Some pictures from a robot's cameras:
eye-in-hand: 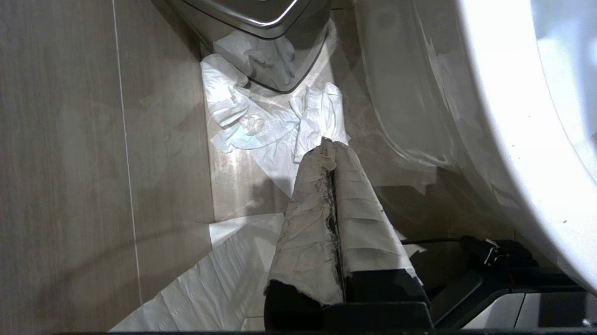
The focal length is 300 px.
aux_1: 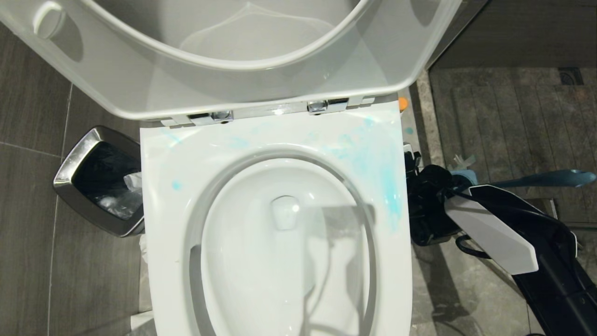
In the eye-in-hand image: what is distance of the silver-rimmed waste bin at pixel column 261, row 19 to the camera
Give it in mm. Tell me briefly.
Approximately 313 mm.
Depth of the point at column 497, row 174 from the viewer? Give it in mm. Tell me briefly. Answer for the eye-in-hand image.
About 205 mm.
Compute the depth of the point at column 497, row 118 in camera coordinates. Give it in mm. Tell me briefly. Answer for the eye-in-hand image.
Somewhere near 192 mm.
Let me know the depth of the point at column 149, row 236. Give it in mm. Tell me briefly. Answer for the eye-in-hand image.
About 374 mm from the camera.
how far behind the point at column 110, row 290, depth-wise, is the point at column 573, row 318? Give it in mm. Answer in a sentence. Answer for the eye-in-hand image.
It's 60 mm farther away.
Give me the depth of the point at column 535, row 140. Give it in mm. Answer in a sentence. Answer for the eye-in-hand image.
It's roughly 189 mm from the lens.
